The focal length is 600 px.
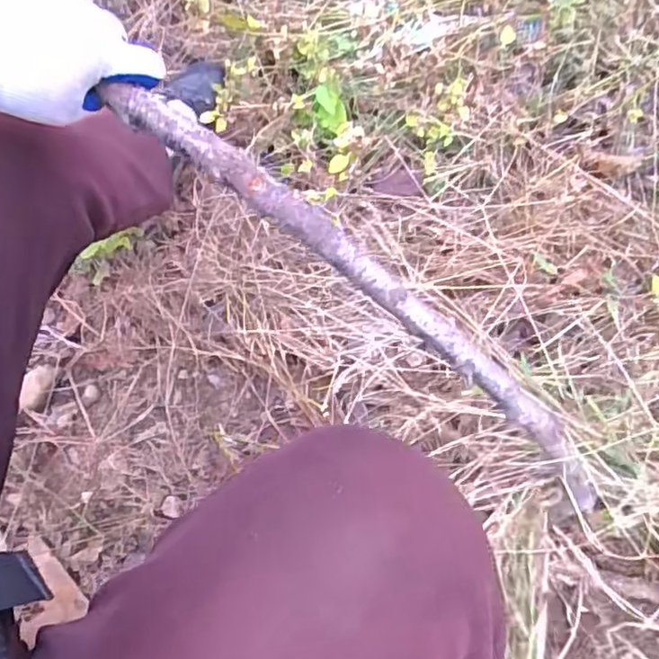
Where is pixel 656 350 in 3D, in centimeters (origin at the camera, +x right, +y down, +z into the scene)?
(36.7, 2.3, 66.6)

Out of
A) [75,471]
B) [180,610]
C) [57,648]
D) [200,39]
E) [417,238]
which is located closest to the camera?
[180,610]

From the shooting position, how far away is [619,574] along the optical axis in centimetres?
61.1

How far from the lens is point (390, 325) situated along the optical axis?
76.0 centimetres

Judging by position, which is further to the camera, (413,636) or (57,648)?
(57,648)

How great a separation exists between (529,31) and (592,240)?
418 mm

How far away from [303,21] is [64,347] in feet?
1.894

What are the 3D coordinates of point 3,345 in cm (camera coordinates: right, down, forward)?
(-23.3, 1.2, 42.8)

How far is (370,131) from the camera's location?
838 millimetres

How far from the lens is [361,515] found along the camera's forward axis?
0.726 ft

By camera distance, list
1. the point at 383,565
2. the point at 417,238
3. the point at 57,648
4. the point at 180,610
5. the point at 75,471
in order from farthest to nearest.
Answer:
the point at 417,238 > the point at 75,471 > the point at 57,648 > the point at 180,610 > the point at 383,565

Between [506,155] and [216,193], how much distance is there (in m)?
0.406

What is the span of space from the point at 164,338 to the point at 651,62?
826mm

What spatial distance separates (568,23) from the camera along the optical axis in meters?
0.926

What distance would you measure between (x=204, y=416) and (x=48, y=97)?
45.1cm

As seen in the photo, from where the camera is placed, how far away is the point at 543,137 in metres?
0.817

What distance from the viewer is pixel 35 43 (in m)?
0.364

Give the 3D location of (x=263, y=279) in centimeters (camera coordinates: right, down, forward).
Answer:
(-8.7, -6.7, 79.1)

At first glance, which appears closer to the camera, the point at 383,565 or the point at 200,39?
the point at 383,565

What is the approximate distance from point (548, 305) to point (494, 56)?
41.3cm

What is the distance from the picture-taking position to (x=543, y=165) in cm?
80.9

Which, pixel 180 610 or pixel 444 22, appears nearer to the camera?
pixel 180 610

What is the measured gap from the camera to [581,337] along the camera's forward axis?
681 millimetres
